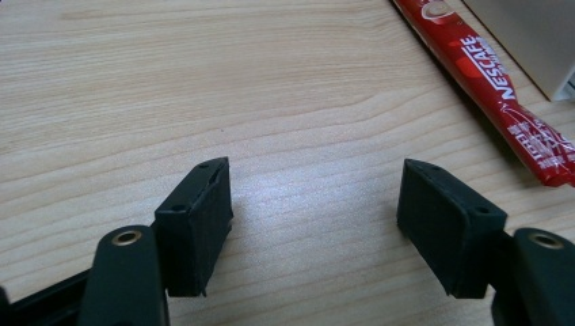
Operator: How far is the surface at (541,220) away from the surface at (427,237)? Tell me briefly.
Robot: As the crow flies, the surface at (541,220) to the surface at (427,237) is 6.6 centimeters.
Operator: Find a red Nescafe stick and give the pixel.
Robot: (499,88)
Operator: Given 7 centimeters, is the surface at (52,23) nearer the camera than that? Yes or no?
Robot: No
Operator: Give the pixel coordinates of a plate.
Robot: I don't see a plate.
